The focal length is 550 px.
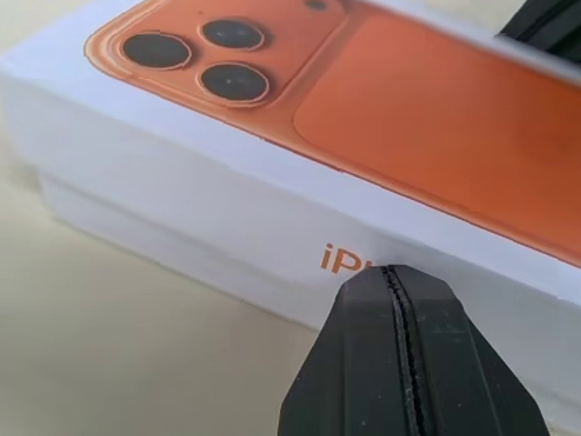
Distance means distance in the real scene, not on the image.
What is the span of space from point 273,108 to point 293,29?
3.4 cm

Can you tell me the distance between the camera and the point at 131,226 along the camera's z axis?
12.8 cm

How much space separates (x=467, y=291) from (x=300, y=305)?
0.128 feet

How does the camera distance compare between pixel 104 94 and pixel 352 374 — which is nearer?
pixel 352 374

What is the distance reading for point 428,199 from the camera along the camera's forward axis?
0.100 meters

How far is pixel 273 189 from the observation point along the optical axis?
0.321 feet

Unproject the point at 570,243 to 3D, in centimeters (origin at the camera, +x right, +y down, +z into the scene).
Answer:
(5.2, 0.5, 9.7)

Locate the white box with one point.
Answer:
(309,295)

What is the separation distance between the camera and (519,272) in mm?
91

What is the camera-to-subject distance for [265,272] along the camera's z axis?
117 mm

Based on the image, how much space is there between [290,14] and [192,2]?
0.024 meters

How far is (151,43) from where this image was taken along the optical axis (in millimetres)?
122

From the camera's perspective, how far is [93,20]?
12.5 cm

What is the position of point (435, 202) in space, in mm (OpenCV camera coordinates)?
(27, -3, 99)

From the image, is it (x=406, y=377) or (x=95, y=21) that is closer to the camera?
(x=406, y=377)

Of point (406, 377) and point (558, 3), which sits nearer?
point (406, 377)

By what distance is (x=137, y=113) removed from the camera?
105 millimetres
